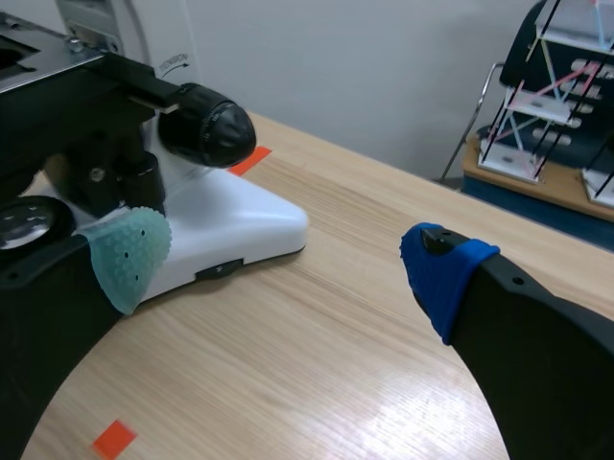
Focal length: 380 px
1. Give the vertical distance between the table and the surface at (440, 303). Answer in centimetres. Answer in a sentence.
Its height is 19 centimeters.
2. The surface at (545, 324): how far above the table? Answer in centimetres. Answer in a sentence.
Its height is 22 centimeters.
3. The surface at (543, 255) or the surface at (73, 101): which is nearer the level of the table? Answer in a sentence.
The surface at (543, 255) is lower.
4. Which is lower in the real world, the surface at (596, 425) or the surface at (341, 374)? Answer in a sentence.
It's the surface at (341, 374).
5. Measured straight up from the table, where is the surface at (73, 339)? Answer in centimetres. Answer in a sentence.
Its height is 19 centimeters.
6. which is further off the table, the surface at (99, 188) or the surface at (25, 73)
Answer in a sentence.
It's the surface at (25, 73).
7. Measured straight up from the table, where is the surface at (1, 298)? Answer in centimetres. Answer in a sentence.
Its height is 21 centimeters.
